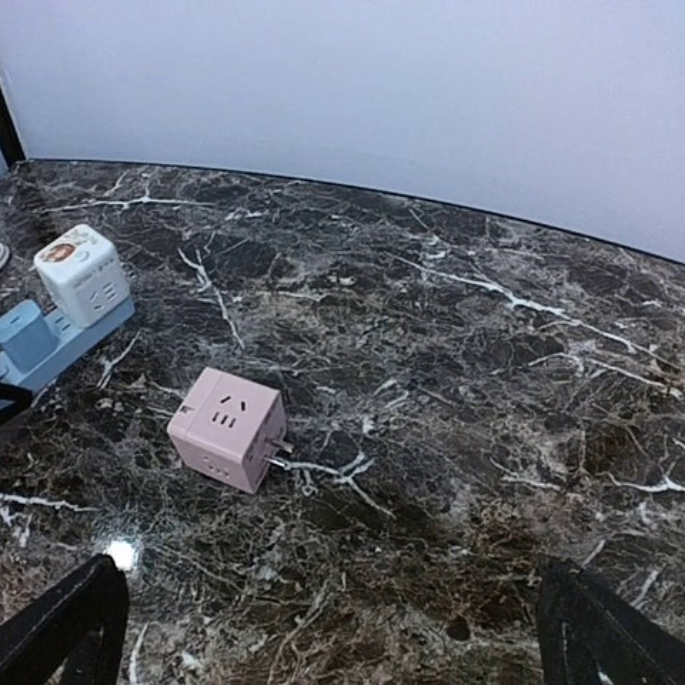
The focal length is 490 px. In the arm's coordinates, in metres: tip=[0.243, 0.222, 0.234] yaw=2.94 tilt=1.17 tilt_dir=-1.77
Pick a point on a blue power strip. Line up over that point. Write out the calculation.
Blue power strip: pixel (42, 346)
Where the gripper would land: (334, 663)
Offset right in the picture ≈ -0.232 m
Offset up in the picture ≈ 0.201 m
Picture right, in the arm's axes = (cos(yaw), sin(yaw)) = (cos(2.94), sin(2.94)) = (-0.980, 0.200)
Picture up, in the arm's axes = (-sin(yaw), cos(yaw)) = (-0.200, -0.980)
Move = offset right * picture right + offset up * picture up = -0.232 * (-0.980, 0.200) + 0.201 * (-0.200, -0.980) = (0.187, -0.243) m
Goal = tip + move = (0.243, 0.222) + (0.187, -0.243) = (0.430, -0.021) m
Length of the move = sqrt(0.187^2 + (-0.243)^2) = 0.307 m
Lined up already (within 0.02 m)? 0.307 >= 0.02, so no
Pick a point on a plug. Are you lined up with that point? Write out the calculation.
Plug: pixel (226, 431)
Where the gripper would land: (334, 663)
Offset right in the picture ≈ -0.070 m
Offset up in the picture ≈ 0.137 m
Picture right, in the arm's axes = (cos(yaw), sin(yaw)) = (cos(2.94), sin(2.94)) = (-0.980, 0.200)
Picture up, in the arm's axes = (-sin(yaw), cos(yaw)) = (-0.200, -0.980)
Move = offset right * picture right + offset up * picture up = -0.070 * (-0.980, 0.200) + 0.137 * (-0.200, -0.980) = (0.041, -0.148) m
Goal = tip + move = (0.243, 0.222) + (0.041, -0.148) = (0.284, 0.074) m
Length of the move = sqrt(0.041^2 + (-0.148)^2) = 0.154 m
Lined up (within 0.02 m)? 0.154 >= 0.02, so no
